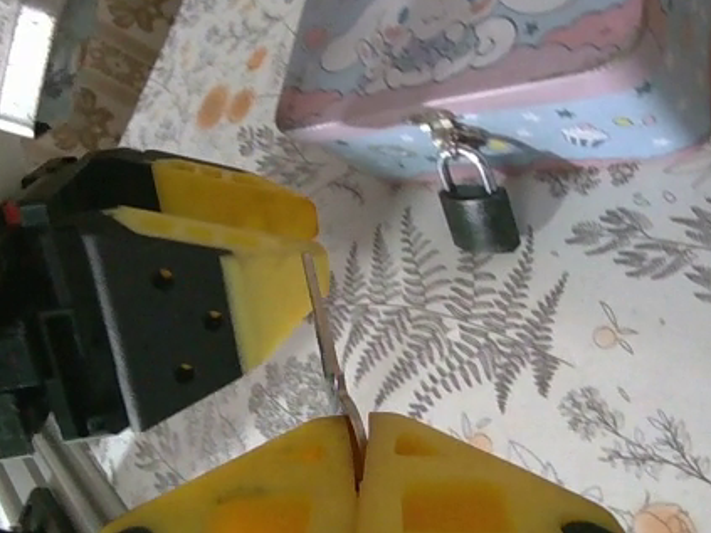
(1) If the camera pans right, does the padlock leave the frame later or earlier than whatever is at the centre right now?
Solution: later
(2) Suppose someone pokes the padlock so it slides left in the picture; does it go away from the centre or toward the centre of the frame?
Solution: toward the centre
